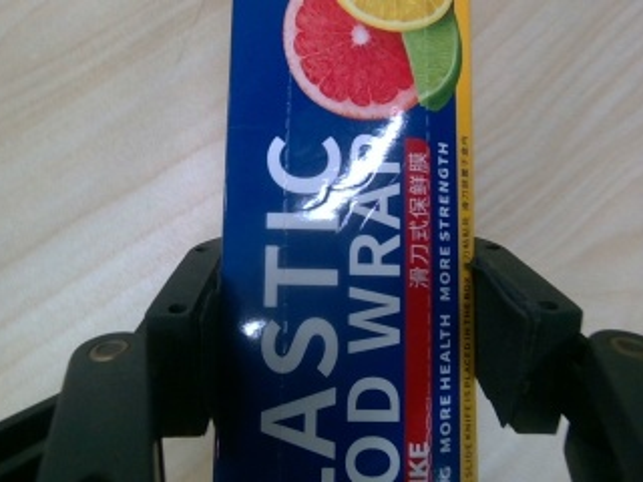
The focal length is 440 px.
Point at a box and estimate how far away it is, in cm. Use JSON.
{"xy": [346, 402], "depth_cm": 8.1}
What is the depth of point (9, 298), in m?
0.124
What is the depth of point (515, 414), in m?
0.076
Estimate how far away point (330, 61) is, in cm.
8.9
